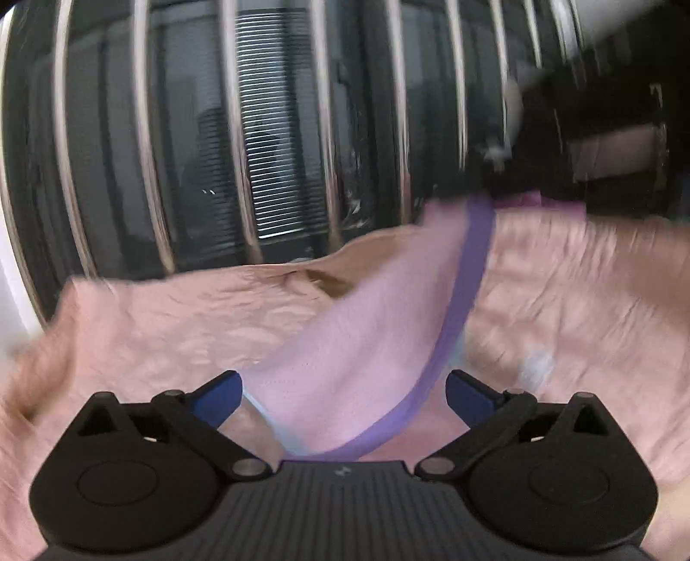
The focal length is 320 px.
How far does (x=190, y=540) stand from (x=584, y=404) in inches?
3.99

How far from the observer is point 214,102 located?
40.1 centimetres

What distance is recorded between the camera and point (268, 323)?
37.3cm

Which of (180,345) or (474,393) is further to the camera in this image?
(180,345)

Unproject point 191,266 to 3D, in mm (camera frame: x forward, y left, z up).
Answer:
(465, 242, 44)

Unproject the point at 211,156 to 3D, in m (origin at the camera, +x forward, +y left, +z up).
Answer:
(0.434, 0.207, 0.211)

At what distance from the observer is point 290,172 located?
48.2 centimetres

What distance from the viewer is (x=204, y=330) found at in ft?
1.188

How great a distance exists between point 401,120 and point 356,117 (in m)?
0.106

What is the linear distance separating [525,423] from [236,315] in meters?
0.368

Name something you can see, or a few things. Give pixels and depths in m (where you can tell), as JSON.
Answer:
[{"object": "blanket", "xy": [172, 327], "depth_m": 0.371}, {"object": "small pink garment", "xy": [367, 337]}]

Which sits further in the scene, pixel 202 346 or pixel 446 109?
pixel 446 109

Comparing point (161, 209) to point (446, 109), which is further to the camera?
point (446, 109)

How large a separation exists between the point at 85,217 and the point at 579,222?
2.147ft

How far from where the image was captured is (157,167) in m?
0.378

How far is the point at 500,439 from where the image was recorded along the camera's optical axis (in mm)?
67

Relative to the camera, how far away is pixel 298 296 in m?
0.427

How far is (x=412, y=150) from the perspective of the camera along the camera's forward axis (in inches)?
20.04
